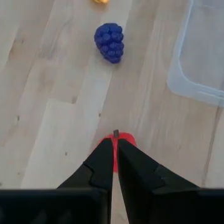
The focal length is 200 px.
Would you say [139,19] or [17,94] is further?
[139,19]

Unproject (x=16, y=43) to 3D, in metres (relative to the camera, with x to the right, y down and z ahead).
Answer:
(-0.171, -0.123, 0.349)

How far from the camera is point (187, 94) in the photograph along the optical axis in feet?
1.16

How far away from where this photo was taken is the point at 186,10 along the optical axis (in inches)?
14.94

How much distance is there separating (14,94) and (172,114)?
0.889ft

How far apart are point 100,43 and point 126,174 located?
273 mm

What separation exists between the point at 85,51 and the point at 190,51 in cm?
18.5

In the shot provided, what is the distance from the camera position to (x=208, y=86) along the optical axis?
35.8 cm

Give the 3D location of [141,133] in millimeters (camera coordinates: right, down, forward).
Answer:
(48, 36, 338)

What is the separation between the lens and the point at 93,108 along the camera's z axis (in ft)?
1.11

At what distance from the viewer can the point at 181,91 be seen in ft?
1.16

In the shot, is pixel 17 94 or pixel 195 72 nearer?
pixel 17 94

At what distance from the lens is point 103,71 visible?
351 mm

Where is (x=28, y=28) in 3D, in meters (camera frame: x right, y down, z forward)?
(-0.151, -0.152, 0.355)

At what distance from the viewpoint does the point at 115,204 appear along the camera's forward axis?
1.039ft

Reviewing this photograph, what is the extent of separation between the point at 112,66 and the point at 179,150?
18.1 centimetres

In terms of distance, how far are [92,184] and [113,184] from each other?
0.28 m

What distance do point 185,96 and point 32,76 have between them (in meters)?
0.26

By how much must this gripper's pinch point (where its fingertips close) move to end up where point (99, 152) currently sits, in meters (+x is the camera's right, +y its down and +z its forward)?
(-0.008, -0.003, -0.024)

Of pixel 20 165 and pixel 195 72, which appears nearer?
pixel 20 165

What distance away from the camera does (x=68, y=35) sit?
0.36 m

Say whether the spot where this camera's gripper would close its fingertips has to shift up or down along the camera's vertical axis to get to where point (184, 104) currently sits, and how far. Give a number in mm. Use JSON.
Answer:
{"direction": "up", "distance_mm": 32}

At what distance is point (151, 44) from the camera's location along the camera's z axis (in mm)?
365

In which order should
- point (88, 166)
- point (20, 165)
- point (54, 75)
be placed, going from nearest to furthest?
point (88, 166), point (20, 165), point (54, 75)

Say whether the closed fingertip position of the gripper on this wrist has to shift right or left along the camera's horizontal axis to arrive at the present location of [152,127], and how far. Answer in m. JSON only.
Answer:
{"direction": "right", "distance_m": 0.065}

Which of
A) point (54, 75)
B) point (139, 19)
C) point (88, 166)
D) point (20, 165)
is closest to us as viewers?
point (88, 166)

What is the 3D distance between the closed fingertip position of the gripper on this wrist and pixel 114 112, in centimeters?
23.1
